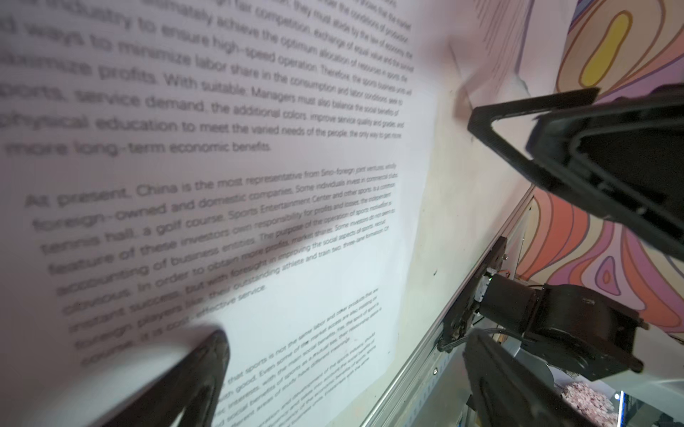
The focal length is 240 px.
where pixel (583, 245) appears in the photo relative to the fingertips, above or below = above
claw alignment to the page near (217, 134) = left: 4cm / up: 7cm
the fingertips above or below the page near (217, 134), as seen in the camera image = below
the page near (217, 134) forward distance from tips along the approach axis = 2cm
